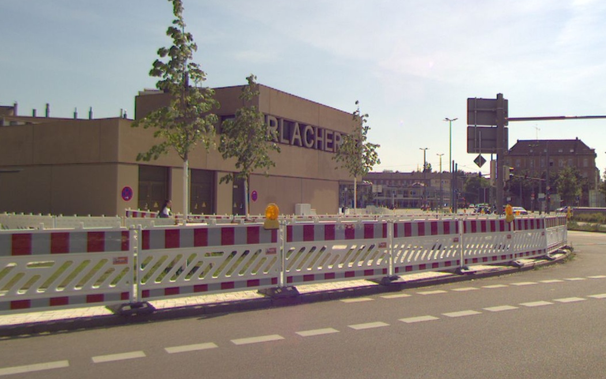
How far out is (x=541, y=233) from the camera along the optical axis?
1426 cm

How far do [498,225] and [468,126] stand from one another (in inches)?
504

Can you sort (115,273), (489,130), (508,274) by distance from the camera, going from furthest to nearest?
(489,130)
(115,273)
(508,274)

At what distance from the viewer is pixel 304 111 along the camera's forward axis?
35192 millimetres

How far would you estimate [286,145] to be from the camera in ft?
109

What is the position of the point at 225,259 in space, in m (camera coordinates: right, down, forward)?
(-2.10, 1.86, 16.18)

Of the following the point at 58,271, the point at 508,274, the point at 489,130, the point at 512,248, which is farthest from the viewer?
the point at 489,130

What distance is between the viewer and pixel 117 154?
2310cm

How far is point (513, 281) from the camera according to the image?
9855 millimetres

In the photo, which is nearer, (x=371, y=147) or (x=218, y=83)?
(x=371, y=147)

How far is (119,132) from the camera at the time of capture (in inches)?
908

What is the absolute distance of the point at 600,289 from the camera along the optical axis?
28.3 feet

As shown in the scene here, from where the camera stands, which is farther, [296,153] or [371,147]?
[296,153]

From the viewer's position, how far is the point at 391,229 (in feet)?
33.0

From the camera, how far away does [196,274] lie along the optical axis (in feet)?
37.1

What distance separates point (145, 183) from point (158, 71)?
11.6 m

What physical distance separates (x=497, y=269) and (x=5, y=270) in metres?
11.8

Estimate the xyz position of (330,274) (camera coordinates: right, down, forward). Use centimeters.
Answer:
(46, 134, 943)

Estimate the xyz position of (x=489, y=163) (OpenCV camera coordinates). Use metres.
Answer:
(8.24, -1.10, 24.38)

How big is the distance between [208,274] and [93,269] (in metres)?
4.81

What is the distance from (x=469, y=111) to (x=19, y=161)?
64.3ft

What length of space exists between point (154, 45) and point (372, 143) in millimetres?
14123

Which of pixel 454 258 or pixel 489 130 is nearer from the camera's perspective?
pixel 454 258
